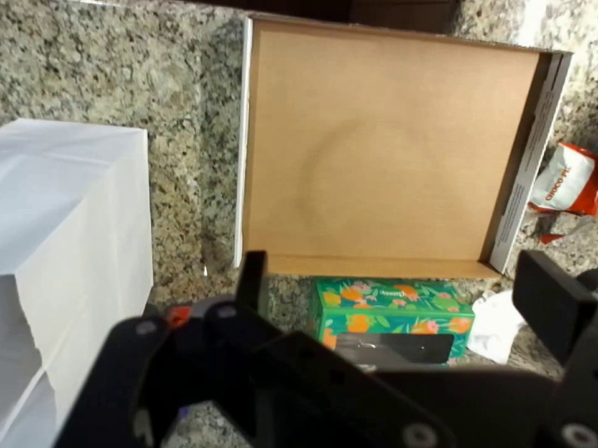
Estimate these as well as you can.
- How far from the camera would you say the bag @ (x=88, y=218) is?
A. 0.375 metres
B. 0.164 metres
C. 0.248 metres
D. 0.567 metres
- A
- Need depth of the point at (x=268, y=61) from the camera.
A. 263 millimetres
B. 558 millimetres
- B
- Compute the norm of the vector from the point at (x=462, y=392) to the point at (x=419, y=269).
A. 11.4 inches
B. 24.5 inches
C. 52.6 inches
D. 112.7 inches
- B
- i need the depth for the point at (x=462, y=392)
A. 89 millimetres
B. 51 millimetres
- A
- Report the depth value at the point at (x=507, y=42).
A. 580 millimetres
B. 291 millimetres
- A
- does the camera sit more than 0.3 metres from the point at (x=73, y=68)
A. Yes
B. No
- A
